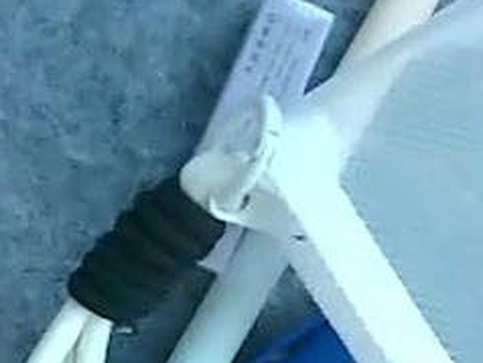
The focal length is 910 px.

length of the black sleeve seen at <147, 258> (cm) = 3
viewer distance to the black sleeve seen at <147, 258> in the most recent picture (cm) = 18
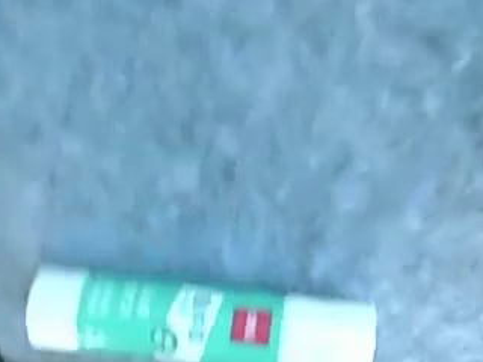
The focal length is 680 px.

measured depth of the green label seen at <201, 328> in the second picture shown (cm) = 16
